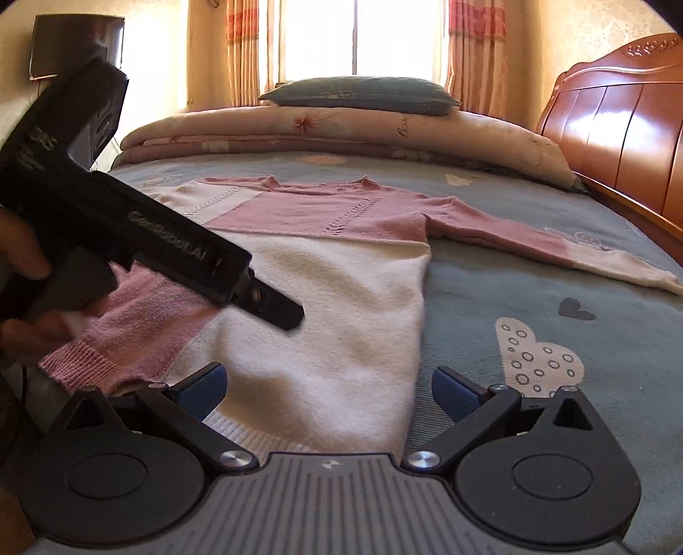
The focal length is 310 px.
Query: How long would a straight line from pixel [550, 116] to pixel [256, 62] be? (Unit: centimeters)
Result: roughly 224.1 centimeters
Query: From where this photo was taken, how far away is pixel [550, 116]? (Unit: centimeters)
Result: roughly 109.6 centimeters
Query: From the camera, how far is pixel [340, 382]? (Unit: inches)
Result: roughly 6.4 inches
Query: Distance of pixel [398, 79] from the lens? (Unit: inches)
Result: roughly 34.7 inches
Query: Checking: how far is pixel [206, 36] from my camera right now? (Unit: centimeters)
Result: roughly 202.3 centimeters
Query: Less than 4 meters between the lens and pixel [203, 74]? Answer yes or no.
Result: yes
